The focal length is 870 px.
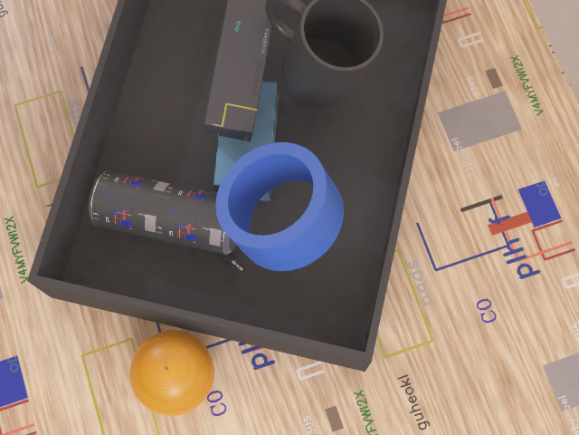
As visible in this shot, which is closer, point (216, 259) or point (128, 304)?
point (128, 304)

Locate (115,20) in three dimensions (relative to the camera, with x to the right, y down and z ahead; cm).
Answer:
(-16.2, -18.3, 81.3)

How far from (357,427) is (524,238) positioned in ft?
0.78

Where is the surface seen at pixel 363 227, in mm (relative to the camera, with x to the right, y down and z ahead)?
(70, 10, 830)

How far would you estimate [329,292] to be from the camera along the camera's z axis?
0.81 meters

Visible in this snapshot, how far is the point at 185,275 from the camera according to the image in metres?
0.82

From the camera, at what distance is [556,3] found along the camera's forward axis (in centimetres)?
183.3

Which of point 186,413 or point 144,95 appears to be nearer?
point 186,413

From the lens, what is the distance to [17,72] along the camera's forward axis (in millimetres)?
882

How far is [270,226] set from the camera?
0.83 metres

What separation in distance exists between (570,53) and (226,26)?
120.6cm

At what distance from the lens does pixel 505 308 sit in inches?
31.90

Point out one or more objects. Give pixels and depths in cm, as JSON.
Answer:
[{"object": "can", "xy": [157, 211], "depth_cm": 77.6}]

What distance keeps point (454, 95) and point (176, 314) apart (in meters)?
0.36

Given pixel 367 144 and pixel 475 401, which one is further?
pixel 367 144

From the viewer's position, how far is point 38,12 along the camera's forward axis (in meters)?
0.90

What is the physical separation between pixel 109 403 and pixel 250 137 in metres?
0.27

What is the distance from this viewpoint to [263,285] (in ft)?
2.68
